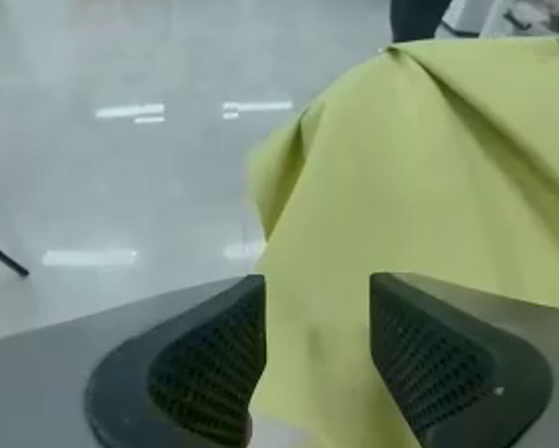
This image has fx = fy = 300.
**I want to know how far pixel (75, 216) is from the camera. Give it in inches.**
34.3 inches

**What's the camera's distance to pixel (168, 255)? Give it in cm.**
83.8 centimetres

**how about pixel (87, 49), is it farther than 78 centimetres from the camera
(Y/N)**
Y

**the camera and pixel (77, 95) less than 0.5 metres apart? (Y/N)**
N

